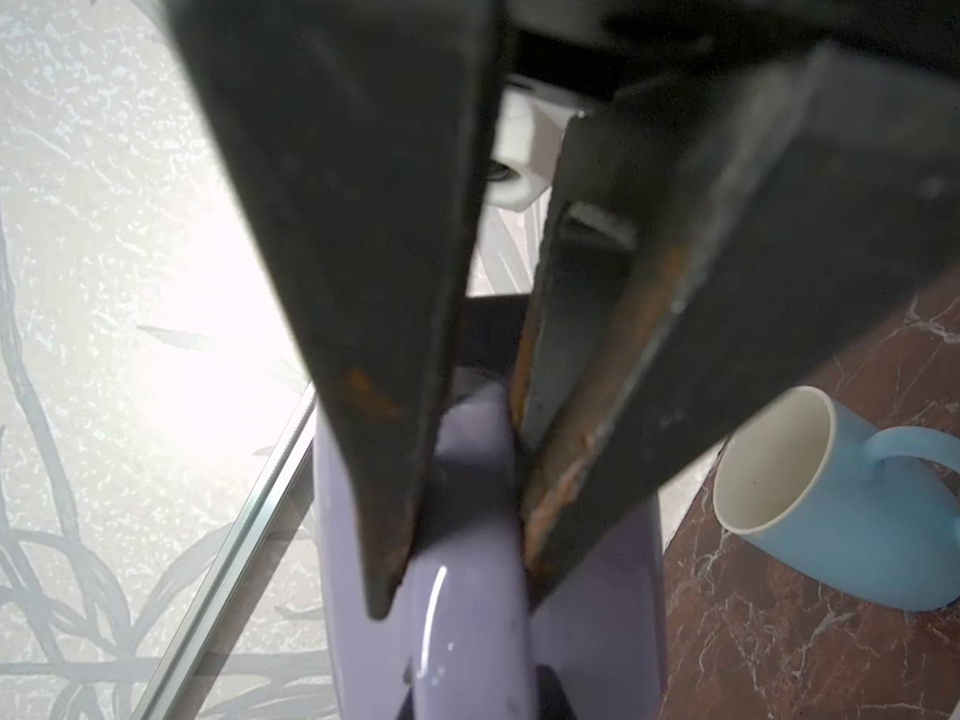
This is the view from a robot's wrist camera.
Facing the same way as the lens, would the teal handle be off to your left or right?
right

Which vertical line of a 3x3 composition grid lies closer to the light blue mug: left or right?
right

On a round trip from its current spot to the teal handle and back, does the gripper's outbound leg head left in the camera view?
no

